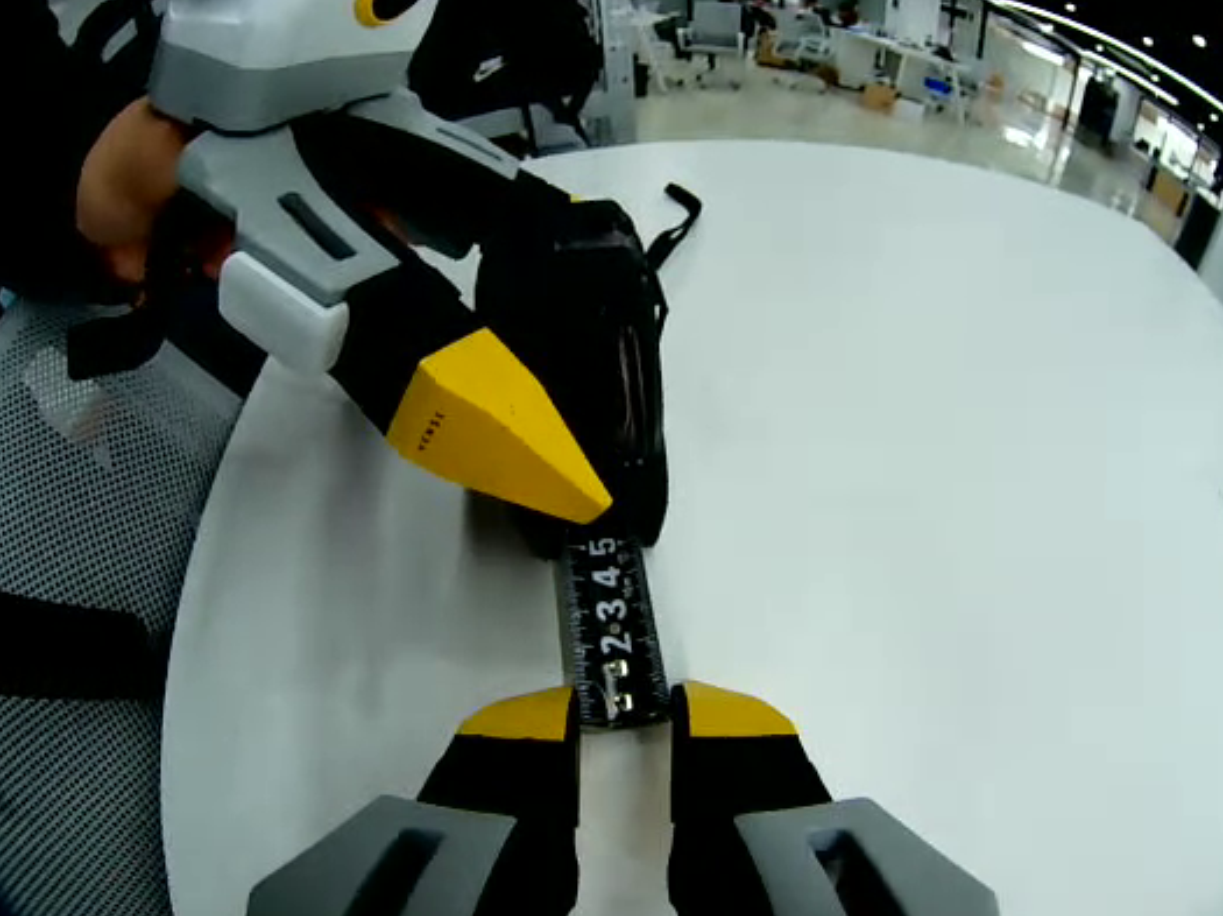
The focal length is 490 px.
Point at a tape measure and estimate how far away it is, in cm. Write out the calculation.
Pixel: (609, 628)
Edges: (567, 635), (654, 618)
Apparent span = sqrt((654 - 567)^2 + (635 - 618)^2) = 89 px
Actual span ≈ 2.3 cm
Depth = focal length * actual span / apparent span = 490 * 2.3 / 89 = 12.7 cm
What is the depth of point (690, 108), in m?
2.750
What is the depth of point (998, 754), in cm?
9.8
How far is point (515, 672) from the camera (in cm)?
13.1
